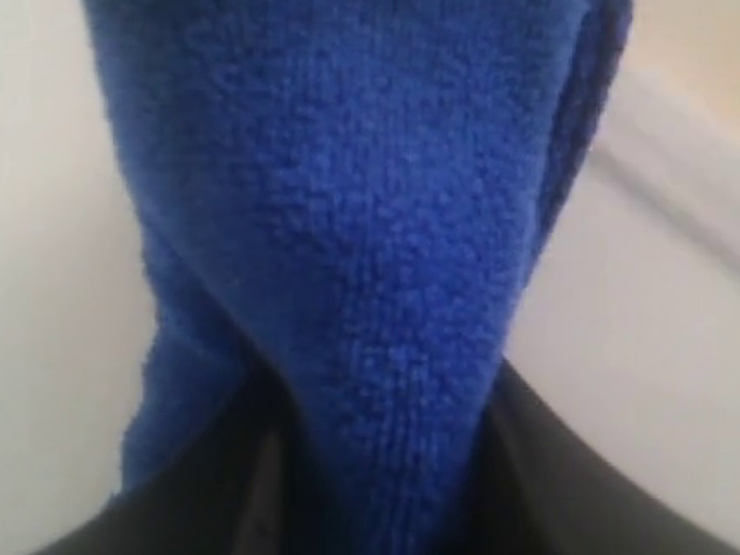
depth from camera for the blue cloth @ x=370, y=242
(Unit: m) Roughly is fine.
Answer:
I'd say 0.09 m.
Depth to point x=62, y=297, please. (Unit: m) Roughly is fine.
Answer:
The camera is 0.14 m from point x=62, y=297.
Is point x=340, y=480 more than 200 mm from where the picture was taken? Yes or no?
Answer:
No.
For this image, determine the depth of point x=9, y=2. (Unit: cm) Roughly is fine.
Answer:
Close to 14 cm.
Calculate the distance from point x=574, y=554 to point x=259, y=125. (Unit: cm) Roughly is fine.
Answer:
The distance is about 5 cm.
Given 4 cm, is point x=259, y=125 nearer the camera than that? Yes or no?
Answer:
No.
